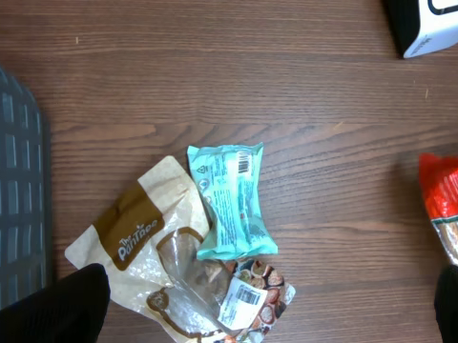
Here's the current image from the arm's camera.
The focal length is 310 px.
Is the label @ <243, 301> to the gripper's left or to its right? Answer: Left for the label @ <243, 301>.
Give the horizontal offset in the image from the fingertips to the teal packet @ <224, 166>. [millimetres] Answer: Looks like 46 millimetres left.
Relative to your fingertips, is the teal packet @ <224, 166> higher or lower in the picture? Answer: In the picture, the teal packet @ <224, 166> appears higher than the fingertips.
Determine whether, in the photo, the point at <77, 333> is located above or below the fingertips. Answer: The point at <77, 333> appears below the fingertips in the photo.
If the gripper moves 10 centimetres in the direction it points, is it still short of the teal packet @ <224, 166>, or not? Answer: yes
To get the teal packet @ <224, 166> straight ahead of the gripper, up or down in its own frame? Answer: Go down.
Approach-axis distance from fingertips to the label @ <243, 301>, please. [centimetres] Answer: Around 14.7 centimetres forward.
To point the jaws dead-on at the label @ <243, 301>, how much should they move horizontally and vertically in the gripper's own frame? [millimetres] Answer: Move the gripper 23 millimetres left and 177 millimetres down.
